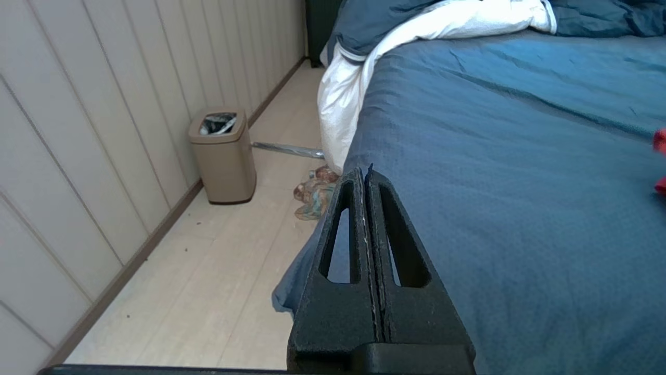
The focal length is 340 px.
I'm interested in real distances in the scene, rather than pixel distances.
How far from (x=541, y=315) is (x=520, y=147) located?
0.229 metres

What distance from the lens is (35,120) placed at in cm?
62.5

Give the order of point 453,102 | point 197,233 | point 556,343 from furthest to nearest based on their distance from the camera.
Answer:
point 197,233, point 453,102, point 556,343

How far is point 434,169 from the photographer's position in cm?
41.1

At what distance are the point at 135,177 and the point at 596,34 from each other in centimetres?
119.2

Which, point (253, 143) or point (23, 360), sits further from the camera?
point (253, 143)

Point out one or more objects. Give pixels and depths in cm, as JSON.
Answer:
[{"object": "blue-grey sheet", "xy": [520, 157], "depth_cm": 43.9}]

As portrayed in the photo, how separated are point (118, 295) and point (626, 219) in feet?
3.210

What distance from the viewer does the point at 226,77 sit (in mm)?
1211

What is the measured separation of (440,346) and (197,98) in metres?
1.141

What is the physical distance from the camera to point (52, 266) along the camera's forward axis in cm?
68.6

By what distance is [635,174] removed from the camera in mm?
417

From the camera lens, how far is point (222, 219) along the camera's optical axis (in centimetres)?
101.5

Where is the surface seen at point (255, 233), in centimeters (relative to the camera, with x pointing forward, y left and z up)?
(97.2, 20.9, -11.1)

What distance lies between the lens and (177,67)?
37.89 inches

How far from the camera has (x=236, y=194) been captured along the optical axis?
1059 millimetres

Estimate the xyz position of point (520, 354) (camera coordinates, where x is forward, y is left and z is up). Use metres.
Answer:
(0.330, -0.190, -0.158)
